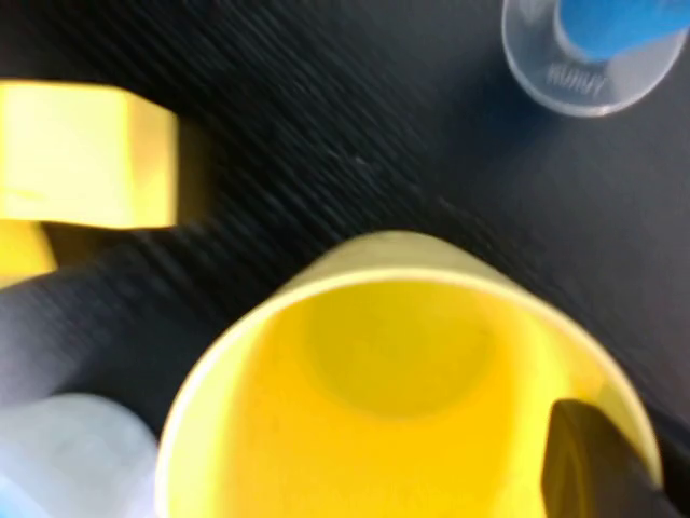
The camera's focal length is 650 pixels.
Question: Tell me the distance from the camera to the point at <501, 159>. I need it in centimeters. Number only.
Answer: 22.9

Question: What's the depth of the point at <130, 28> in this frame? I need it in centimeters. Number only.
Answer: 23.4

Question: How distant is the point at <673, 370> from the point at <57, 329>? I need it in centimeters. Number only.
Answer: 22.6

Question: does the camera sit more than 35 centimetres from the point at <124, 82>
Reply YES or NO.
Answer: NO

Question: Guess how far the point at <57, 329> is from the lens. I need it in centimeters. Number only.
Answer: 24.8

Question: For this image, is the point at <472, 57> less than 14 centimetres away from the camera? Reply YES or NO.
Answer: NO

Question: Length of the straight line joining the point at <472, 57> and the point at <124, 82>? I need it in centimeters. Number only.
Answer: 12.4

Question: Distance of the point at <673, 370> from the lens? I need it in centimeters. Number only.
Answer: 23.4

